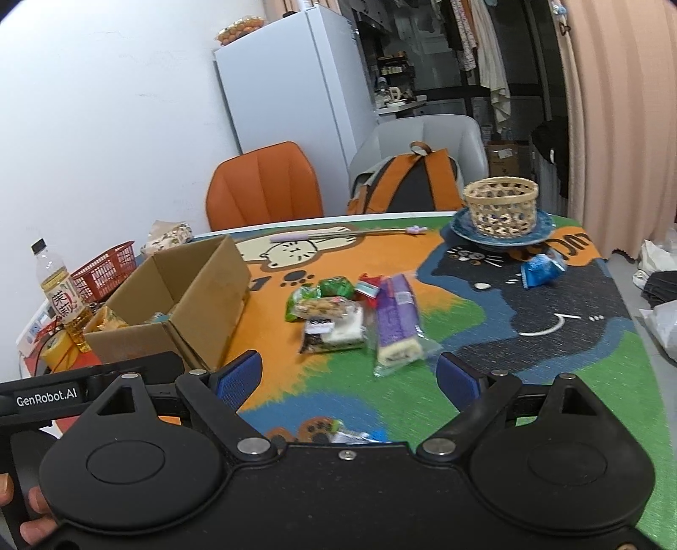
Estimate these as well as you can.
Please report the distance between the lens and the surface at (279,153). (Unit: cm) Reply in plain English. The z-distance from the camera to the surface at (279,153) is 120.3 cm.
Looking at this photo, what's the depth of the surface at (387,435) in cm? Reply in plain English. The camera's distance to the surface at (387,435) comes out to 22.7 cm.
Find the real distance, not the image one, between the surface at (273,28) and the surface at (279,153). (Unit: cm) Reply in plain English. The straight-line distance between the surface at (273,28) and the surface at (279,153) is 56.0 cm.
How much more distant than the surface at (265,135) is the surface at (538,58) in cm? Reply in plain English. How much farther the surface at (538,58) is than the surface at (265,135) from the camera: 78.5 cm.
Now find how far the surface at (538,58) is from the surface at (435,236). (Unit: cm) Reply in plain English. Between the surface at (435,236) and the surface at (538,58), the distance is 304.5 cm.
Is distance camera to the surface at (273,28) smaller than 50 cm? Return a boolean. False
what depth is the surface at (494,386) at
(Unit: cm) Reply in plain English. In camera coordinates, the surface at (494,386) has a depth of 8.1 cm.
